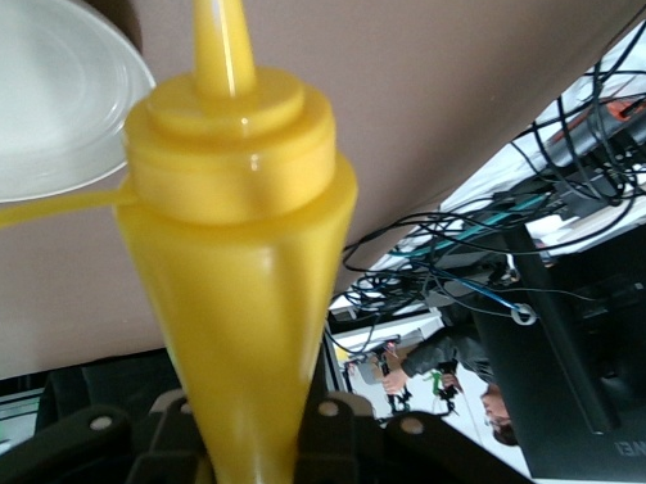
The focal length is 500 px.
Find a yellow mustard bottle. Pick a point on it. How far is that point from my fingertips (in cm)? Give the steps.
Where the fingertips would meet: pixel (274, 371), depth ≈ 16.4 cm
Yellow mustard bottle: pixel (234, 224), depth ≈ 7.9 cm
Ahead = object depth − fingertip depth = 7.9 − 16.4 = -8.5 cm
Right of the fingertips ≈ -0.1 cm
Down from the fingertips ≈ -5.4 cm
Distance = √(ahead² + right² + down²) = √((-8.5)² + (-0.1)² + (-5.4)²) = 10.1 cm
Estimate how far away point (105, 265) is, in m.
0.565
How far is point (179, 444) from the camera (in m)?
0.104
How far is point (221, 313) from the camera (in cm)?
8.4
